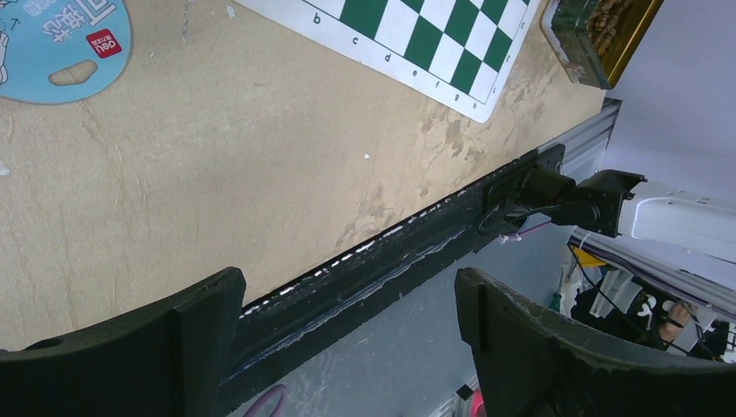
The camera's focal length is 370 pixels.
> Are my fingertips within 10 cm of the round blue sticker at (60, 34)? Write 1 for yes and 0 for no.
0
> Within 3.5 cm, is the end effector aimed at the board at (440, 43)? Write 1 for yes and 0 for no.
0
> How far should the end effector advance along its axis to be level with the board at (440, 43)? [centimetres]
27.0 cm
